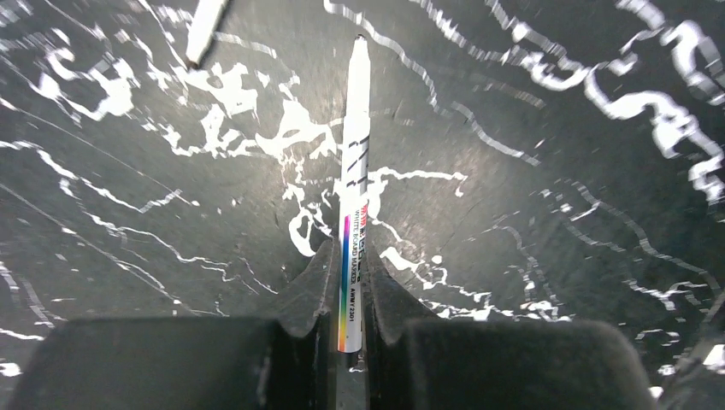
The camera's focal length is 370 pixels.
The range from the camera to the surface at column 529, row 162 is 18.8 cm.
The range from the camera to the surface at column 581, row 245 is 19.1 cm.
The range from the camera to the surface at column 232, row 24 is 17.3 cm.
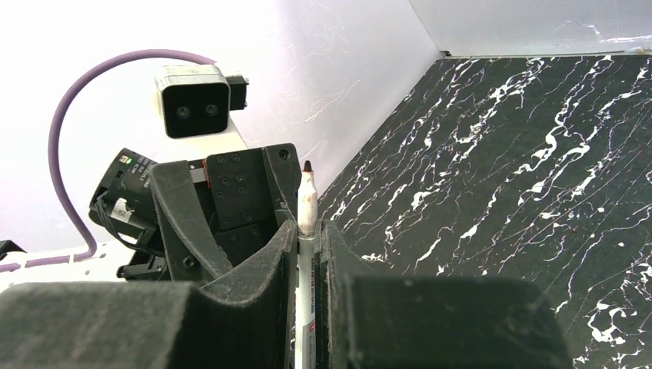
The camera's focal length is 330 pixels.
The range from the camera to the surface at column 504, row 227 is 45.8 cm.
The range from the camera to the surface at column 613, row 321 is 32.8 cm.
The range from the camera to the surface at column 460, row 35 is 75.1 cm.
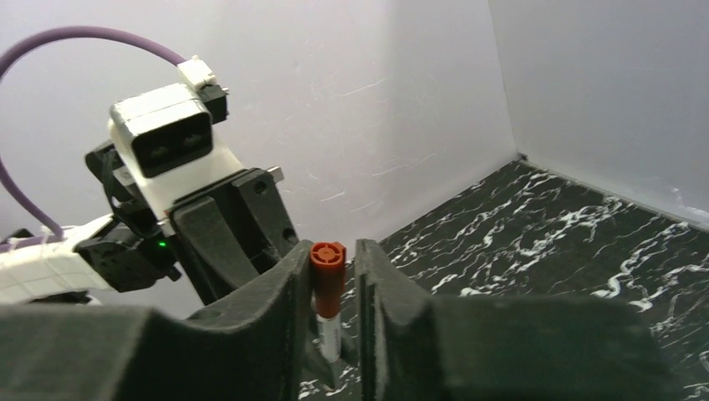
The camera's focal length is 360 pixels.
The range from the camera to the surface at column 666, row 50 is 51.5 cm.
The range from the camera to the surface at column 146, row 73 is 60.3 cm.
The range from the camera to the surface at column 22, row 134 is 57.8 cm.
